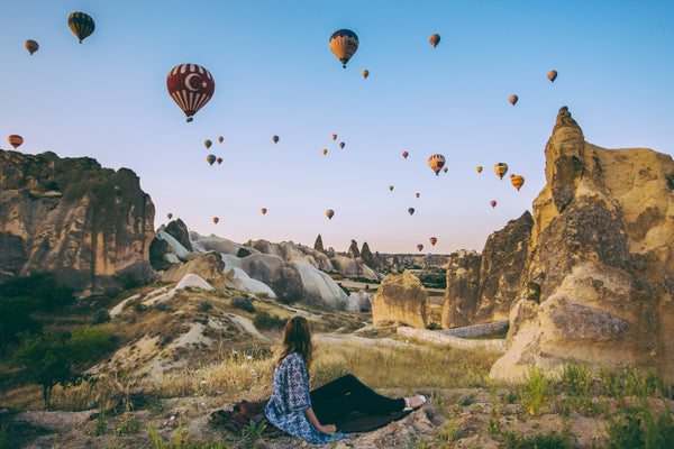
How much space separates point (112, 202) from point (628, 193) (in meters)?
50.3

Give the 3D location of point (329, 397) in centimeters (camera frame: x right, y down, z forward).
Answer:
(-9, 212, 493)

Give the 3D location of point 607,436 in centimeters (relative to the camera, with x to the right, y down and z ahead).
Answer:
(233, 183, 348)

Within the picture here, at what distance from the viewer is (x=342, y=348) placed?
13508 mm

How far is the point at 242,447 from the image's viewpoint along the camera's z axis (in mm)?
4199

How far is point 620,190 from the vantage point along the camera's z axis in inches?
347

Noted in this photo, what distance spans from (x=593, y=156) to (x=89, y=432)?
10830 millimetres

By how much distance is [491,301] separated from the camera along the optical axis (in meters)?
22.1

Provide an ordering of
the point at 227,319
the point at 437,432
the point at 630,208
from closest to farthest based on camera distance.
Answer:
the point at 437,432
the point at 630,208
the point at 227,319

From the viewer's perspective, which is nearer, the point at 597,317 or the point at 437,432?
the point at 437,432

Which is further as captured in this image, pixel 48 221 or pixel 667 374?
pixel 48 221

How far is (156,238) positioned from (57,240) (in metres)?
13.3

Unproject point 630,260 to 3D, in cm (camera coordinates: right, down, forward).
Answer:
(544, 68, 749)

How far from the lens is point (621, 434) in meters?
3.15

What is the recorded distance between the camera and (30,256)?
137ft

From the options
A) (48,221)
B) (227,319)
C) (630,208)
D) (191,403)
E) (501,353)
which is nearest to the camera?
(191,403)

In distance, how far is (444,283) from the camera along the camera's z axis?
2879 inches

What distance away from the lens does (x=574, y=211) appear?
28.5 feet

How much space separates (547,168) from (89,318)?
3403 centimetres

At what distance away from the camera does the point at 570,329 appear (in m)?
7.06

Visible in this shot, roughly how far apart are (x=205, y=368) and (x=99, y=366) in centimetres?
1329

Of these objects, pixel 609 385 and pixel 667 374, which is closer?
pixel 609 385

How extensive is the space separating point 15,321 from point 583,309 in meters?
32.7
